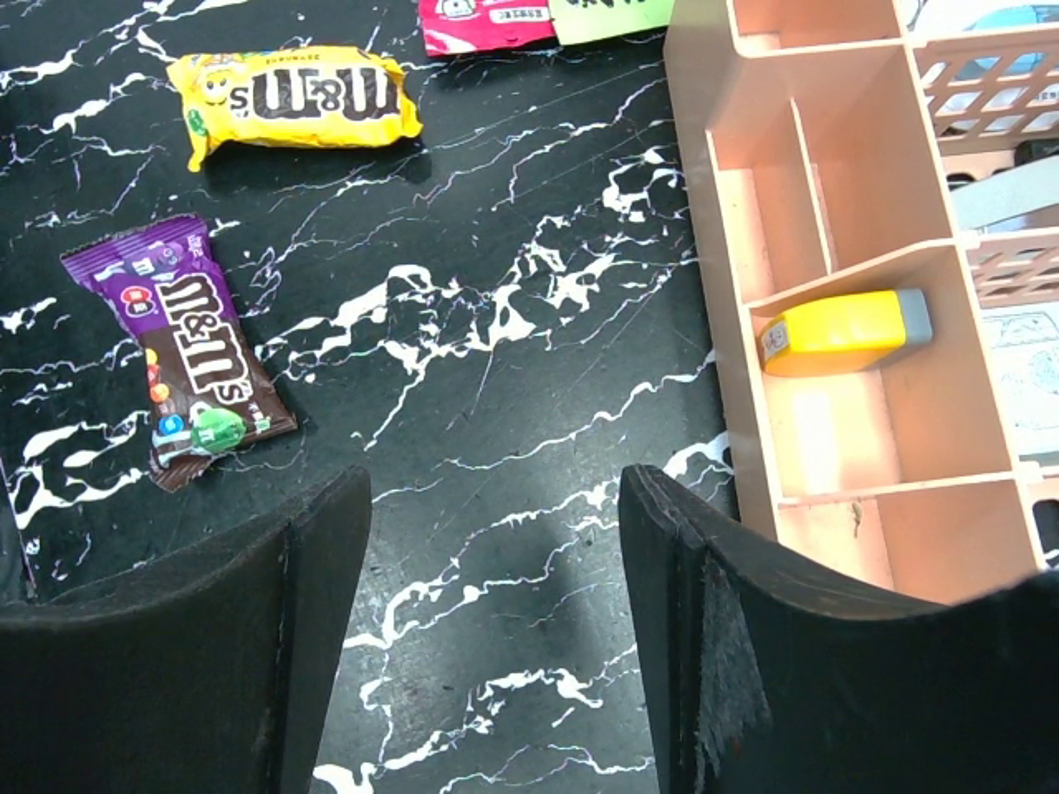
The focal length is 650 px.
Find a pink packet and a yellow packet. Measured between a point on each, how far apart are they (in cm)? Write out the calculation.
Pink packet: at (457, 25), depth ~ 32.3 cm
Yellow packet: at (325, 98), depth ~ 30.9 cm
Gap across the image ~ 7.5 cm
Depth gap = 32.3 - 30.9 = 1.4 cm
Straight-line distance = sqrt(gap across the image**2 + depth gap**2) = sqrt(7.5**2 + 1.4**2) = 7.6 cm
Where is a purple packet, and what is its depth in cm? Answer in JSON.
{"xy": [215, 401], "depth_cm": 27.2}
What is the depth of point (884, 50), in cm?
23.7
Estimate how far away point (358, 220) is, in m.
0.319
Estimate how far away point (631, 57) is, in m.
0.336
